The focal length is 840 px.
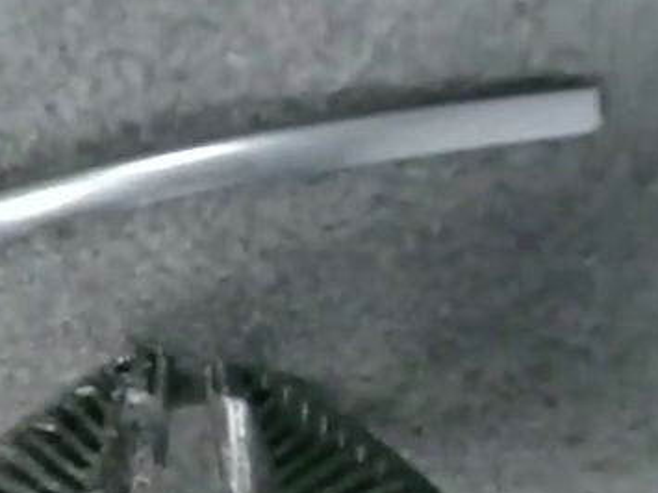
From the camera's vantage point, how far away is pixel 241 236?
0.320 feet

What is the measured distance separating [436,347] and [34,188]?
53 millimetres

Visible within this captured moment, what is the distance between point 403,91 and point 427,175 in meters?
0.011

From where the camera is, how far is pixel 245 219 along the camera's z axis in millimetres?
96

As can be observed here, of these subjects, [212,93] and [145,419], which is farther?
[145,419]

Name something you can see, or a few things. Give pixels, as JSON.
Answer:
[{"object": "flat grey cable", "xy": [217, 164]}]

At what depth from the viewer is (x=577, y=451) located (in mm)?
120

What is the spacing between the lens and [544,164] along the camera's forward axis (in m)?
0.090

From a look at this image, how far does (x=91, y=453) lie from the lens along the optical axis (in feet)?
0.322

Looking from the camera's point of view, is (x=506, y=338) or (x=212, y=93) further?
(x=506, y=338)

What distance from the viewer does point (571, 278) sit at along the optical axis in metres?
0.102

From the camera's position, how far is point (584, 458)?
4.75 inches

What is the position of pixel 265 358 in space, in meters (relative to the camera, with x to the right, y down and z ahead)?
(-0.008, 0.015, 0.110)

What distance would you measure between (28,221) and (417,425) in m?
0.059

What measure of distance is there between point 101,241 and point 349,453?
0.039 metres

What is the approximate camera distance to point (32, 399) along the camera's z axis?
0.115 meters

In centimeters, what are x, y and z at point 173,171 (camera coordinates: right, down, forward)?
(-1.7, -0.8, 8.9)
